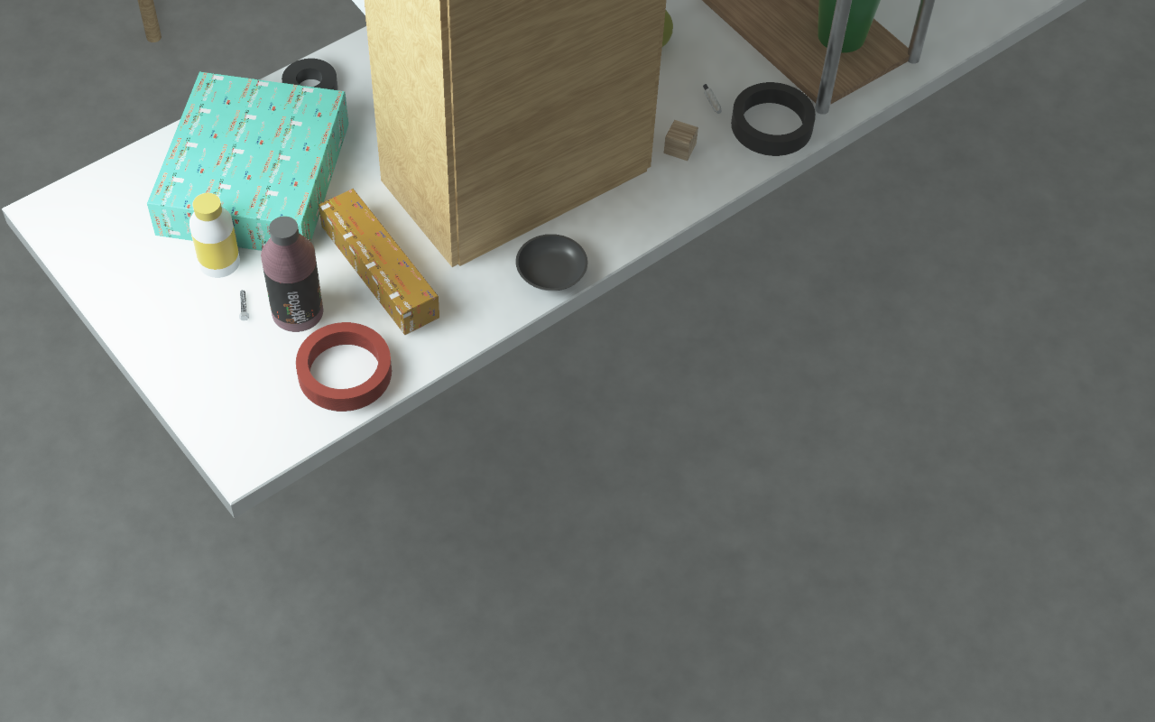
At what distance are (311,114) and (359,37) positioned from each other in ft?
0.66

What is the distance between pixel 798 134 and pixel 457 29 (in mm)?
551

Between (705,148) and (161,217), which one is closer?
(161,217)

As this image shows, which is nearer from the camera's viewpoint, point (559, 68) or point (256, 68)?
point (559, 68)

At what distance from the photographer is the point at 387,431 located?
2814mm

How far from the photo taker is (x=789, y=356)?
2.92m

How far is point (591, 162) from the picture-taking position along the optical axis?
6.566ft

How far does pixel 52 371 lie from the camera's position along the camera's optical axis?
286.4 centimetres

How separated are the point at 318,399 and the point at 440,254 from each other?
246 mm

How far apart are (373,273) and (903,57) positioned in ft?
2.45

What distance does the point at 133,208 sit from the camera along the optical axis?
2027 millimetres

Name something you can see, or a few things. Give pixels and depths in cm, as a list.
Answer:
- box (250, 156): 200.3 cm
- bottle (291, 277): 185.3 cm

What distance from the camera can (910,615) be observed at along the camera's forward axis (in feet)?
8.69

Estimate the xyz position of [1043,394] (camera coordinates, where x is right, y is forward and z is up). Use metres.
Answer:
(0.772, 2.894, -0.056)

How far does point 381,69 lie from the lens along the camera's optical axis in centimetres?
188.5

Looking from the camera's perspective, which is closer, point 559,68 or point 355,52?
point 559,68

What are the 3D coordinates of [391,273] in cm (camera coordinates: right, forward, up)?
(-20.6, 193.1, 9.7)

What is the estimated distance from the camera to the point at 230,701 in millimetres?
2534
